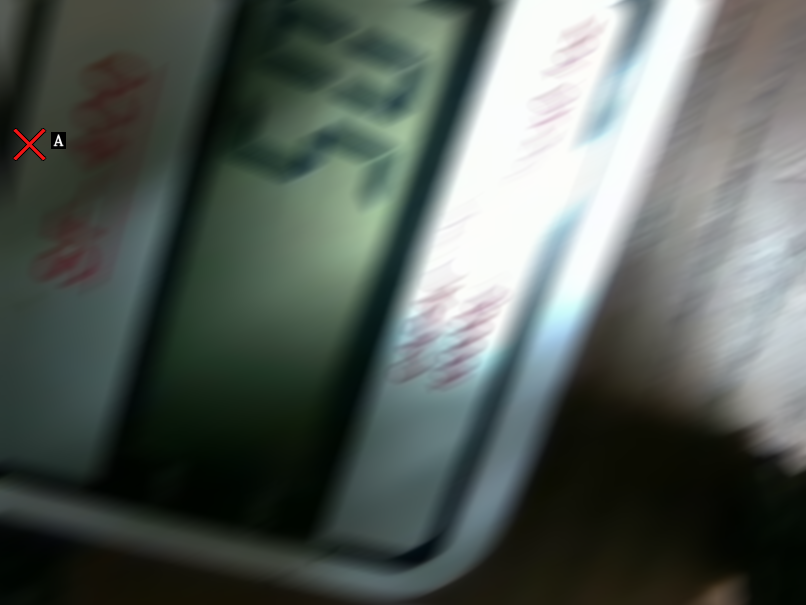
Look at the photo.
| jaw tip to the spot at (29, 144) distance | 0.063 m. |
